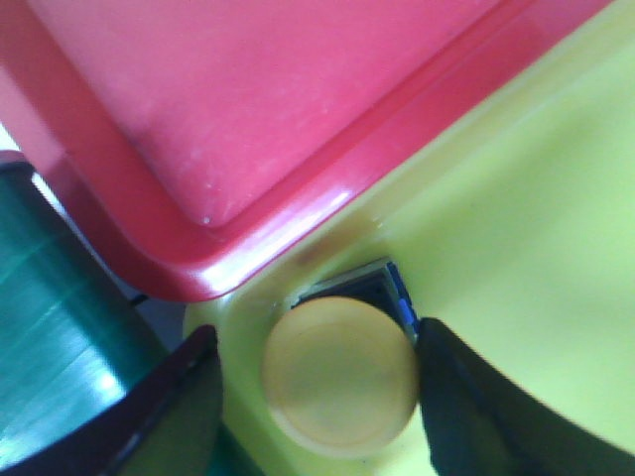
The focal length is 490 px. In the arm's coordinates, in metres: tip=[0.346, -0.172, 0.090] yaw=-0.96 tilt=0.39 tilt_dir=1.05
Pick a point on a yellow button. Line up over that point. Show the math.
Yellow button: at (340, 382)
Where the gripper would land: (327, 360)
Gap right in the picture ≈ 0.004 m
Gap up in the picture ≈ -0.005 m
Picture right, in the arm's axes = (cos(yaw), sin(yaw)) = (cos(-0.96), sin(-0.96)) = (0.574, -0.819)
Picture up, in the arm's axes = (-sin(yaw), cos(yaw)) = (0.819, 0.574)
Move = gap right × picture right + gap up × picture up = 0.004 × (0.574, -0.819) + (-0.005) × (0.819, 0.574) = (-0.002, -0.006) m
New position = tip + move = (0.346, -0.172) + (-0.002, -0.006) = (0.344, -0.178) m
Distance to move = √((-0.002)² + (-0.006)²) = 0.006 m
Already lined up (within 0.02 m)? 0.006 < 0.02, so yes
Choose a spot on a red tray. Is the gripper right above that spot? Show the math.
Red tray: at (199, 131)
Where the gripper would land: (327, 360)
Gap right in the picture ≈ -0.061 m
Gap up in the picture ≈ 0.070 m
Picture right, in the arm's axes = (cos(yaw), sin(yaw)) = (cos(-0.96), sin(-0.96)) = (0.574, -0.819)
Picture up, in the arm's axes = (-sin(yaw), cos(yaw)) = (0.819, 0.574)
Move = gap right × picture right + gap up × picture up = -0.061 × (0.574, -0.819) + 0.070 × (0.819, 0.574) = (0.022, 0.090) m
New position = tip + move = (0.346, -0.172) + (0.022, 0.090) = (0.368, -0.082) m
Distance to move = √(0.022² + 0.090²) = 0.093 m
Lined up (within 0.02 m)? 0.093 ≥ 0.02, so no
